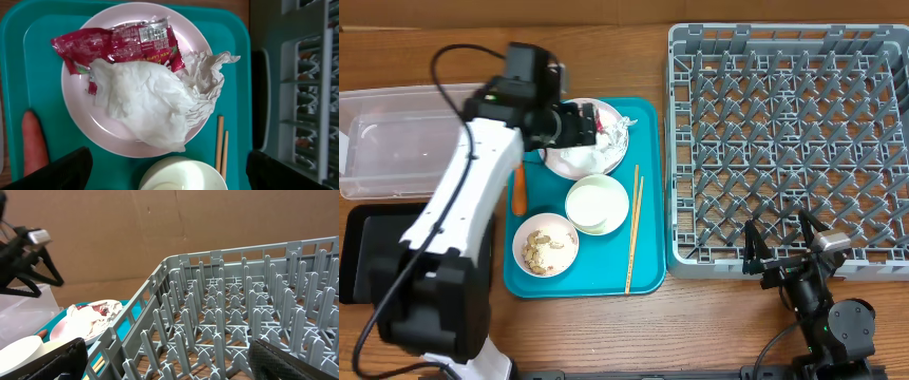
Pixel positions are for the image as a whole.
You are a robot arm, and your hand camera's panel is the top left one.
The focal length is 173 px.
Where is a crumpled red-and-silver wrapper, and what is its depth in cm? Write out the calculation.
Location: (119, 45)
Endpoints: (62, 58), (177, 44)
Apparent span = √((177 − 62)² + (58 − 44)²) = 116 px
True span ≈ 12.4 cm
Distance from the camera = focal length × true span ÷ apparent span = 173 × 12.4 ÷ 116 = 18.5 cm
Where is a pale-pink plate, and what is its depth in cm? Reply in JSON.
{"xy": [106, 126], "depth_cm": 20.4}
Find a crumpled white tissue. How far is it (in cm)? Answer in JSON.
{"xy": [148, 100], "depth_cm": 18.8}
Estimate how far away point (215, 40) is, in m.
0.251
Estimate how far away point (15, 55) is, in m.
0.181
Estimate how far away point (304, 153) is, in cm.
20.2
